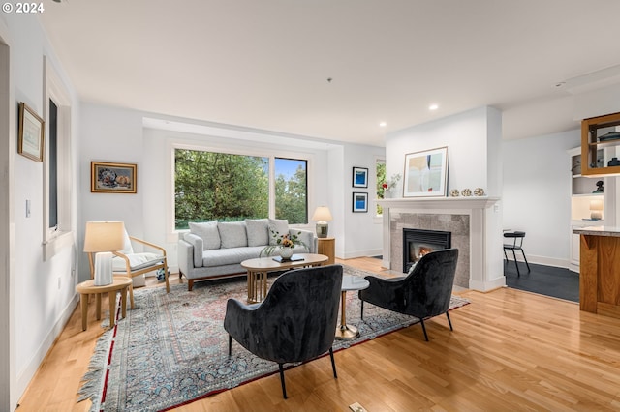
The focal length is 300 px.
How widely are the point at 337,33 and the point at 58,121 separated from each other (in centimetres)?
330

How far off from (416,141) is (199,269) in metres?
4.12

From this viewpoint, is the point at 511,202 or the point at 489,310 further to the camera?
the point at 511,202

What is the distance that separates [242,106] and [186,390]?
354 cm

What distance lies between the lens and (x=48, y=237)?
2609 mm

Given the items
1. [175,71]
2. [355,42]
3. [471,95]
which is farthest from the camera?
[471,95]

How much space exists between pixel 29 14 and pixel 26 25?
0.14 meters

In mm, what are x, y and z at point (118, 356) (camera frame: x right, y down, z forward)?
(-1538, 1211, 2408)

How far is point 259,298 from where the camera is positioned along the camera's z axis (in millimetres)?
3867

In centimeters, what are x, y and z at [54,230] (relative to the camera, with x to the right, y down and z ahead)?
(-279, 27, 327)

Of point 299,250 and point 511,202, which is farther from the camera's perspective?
point 511,202

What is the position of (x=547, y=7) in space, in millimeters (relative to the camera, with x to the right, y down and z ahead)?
(1698, -1421, 2139)

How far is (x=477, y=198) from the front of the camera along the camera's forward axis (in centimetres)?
418

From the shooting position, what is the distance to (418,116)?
4762 mm

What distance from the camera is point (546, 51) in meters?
2.76

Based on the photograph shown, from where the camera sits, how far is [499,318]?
3.24 m

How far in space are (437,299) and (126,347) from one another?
2.76 meters

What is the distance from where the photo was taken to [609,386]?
2029mm

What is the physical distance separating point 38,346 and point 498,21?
431cm

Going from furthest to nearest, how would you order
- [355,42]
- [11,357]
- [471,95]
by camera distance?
[471,95] → [355,42] → [11,357]

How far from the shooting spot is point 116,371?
7.17ft

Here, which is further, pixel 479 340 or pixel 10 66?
pixel 479 340

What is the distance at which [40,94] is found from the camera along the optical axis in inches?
97.0
